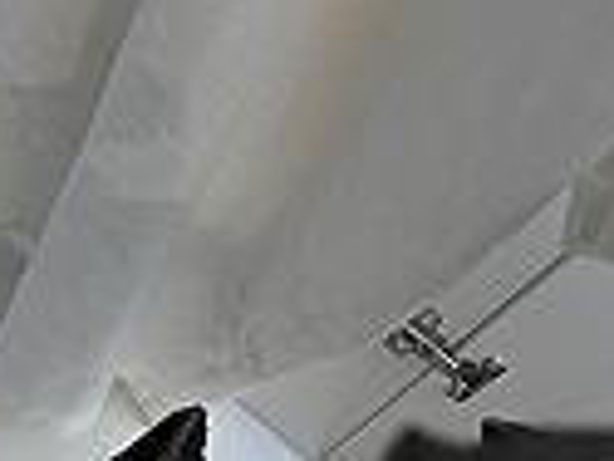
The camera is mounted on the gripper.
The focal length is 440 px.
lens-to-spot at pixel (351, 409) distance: 43 cm
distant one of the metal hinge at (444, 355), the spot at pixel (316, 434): the spot at pixel (316, 434)
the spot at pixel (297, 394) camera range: 44 cm
